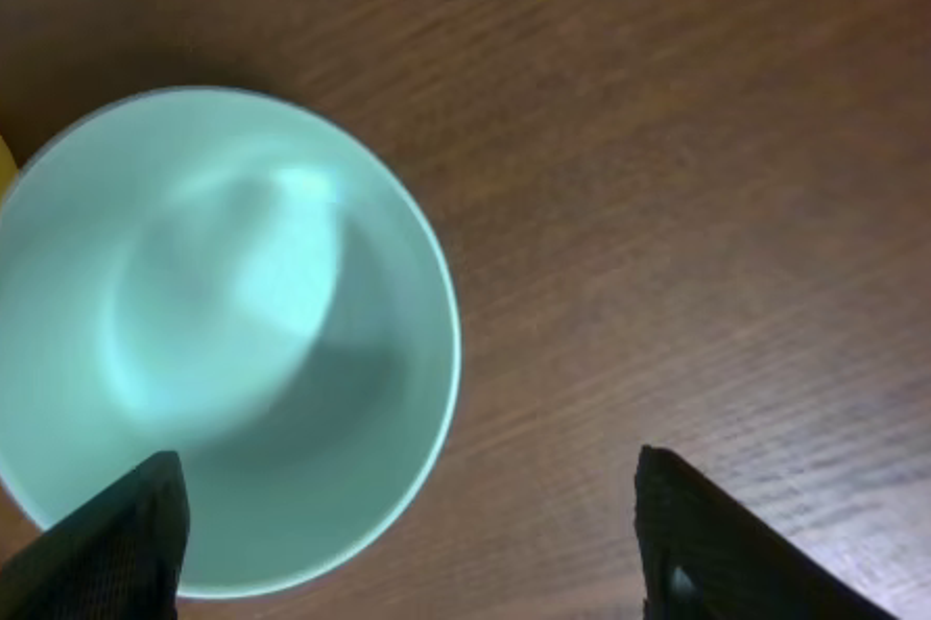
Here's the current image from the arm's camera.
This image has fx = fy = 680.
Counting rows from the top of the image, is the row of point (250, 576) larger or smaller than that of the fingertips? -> Larger
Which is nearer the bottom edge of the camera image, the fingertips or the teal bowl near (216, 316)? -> The fingertips
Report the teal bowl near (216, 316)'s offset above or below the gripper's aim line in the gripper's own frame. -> Down 0.034 metres
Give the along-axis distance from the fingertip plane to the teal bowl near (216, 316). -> 0.105 metres
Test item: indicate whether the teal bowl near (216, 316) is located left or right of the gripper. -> Left
